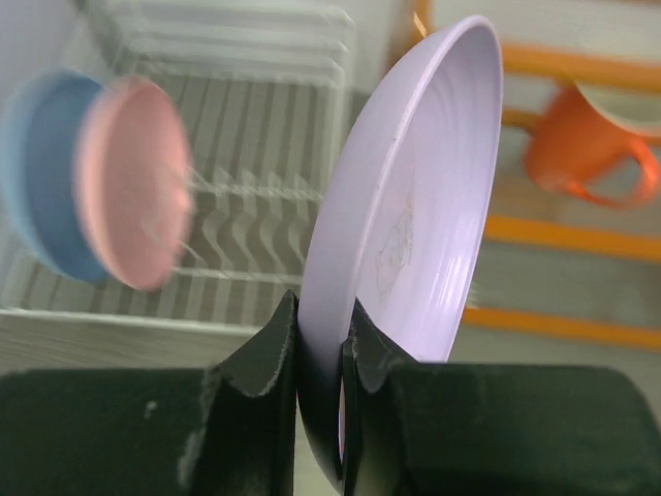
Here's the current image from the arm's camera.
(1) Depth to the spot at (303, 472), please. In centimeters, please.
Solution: 39.4 centimeters
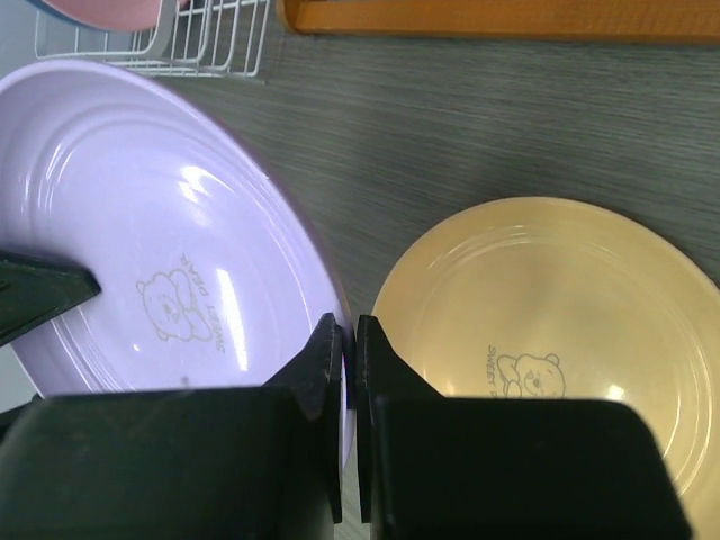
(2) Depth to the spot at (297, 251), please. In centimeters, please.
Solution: 14.9 centimeters
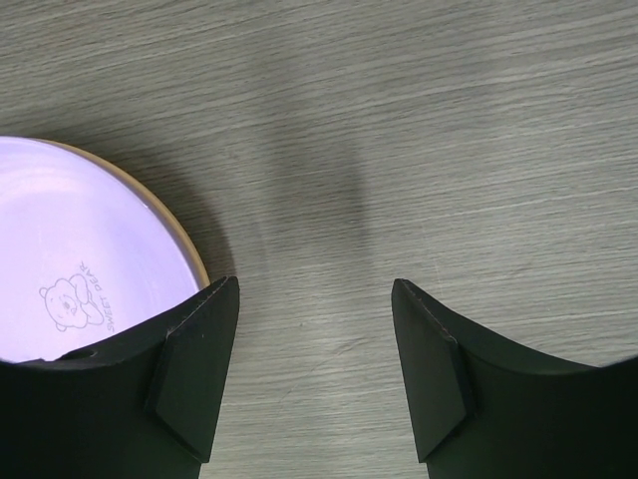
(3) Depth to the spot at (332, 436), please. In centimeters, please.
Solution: 25.0 centimeters
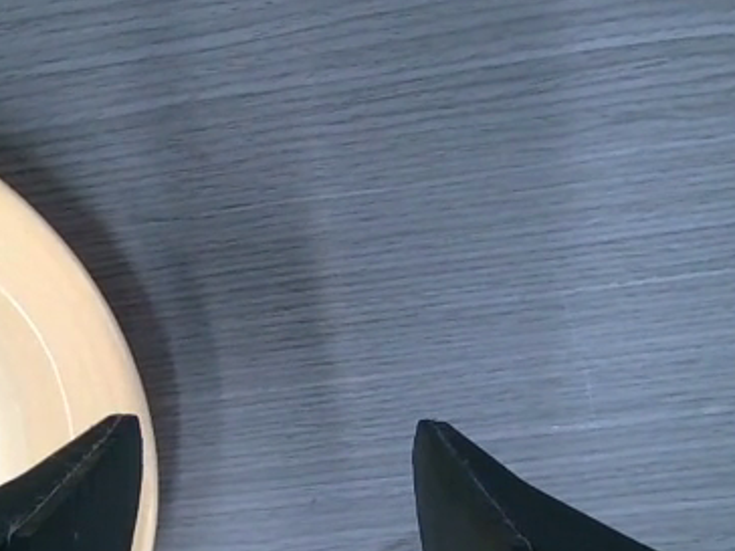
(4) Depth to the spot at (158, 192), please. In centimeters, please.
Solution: 21.7 centimeters
